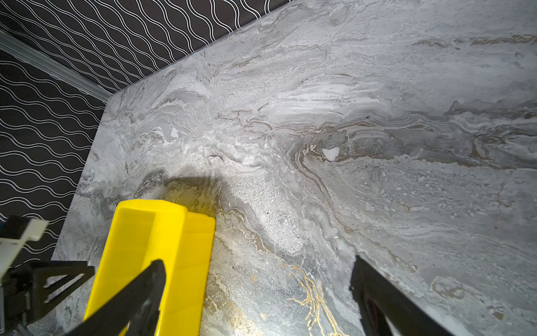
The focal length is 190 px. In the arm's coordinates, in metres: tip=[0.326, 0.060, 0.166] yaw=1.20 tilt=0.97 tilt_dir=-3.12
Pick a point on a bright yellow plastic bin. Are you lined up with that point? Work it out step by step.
Bright yellow plastic bin: at (155, 230)
Spot straight below the gripper: (321, 258)
Offset right in the image ≈ -0.308 m
Offset up in the image ≈ 0.042 m
Image right, in the arm's axes = (cos(yaw), sin(yaw)) = (cos(1.20), sin(1.20)) = (0.362, 0.932)
Image up, in the arm's axes = (-sin(yaw), cos(yaw)) = (-0.932, 0.362)
Move = offset right * image right + offset up * image up = -0.308 * (0.362, 0.932) + 0.042 * (-0.932, 0.362) = (-0.151, -0.272) m
Goal = tip + move = (0.326, 0.060) + (-0.151, -0.272) = (0.175, -0.212) m
Length of the move = sqrt((-0.151)^2 + (-0.272)^2) = 0.311 m
Lined up (within 0.02 m)? 0.311 >= 0.02, so no
